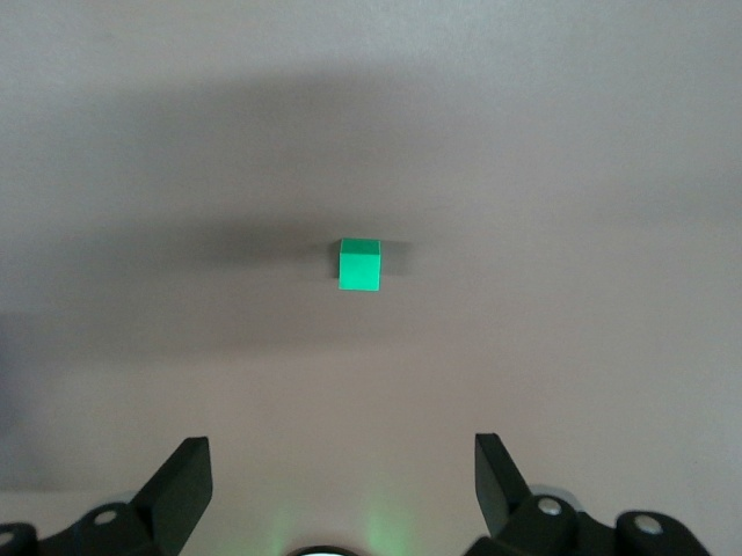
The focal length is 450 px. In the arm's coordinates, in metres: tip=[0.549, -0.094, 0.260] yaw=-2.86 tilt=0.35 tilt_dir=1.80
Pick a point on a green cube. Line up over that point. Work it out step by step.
Green cube: pixel (359, 254)
Where the gripper would land: (363, 214)
Offset right in the picture ≈ -0.002 m
Offset up in the picture ≈ -0.025 m
Picture right, in the arm's axes = (cos(yaw), sin(yaw)) = (cos(-2.86), sin(-2.86)) = (-0.961, -0.278)
Picture up, in the arm's axes = (-sin(yaw), cos(yaw)) = (0.278, -0.961)
Move = offset right × picture right + offset up × picture up = -0.002 × (-0.961, -0.278) + (-0.025) × (0.278, -0.961) = (-0.005, 0.025) m
New position = tip + move = (0.549, -0.094) + (-0.005, 0.025) = (0.544, -0.069) m
Length of the move = √((-0.005)² + 0.025²) = 0.025 m
Already lined up (within 0.02 m)? 0.025 ≥ 0.02, so no
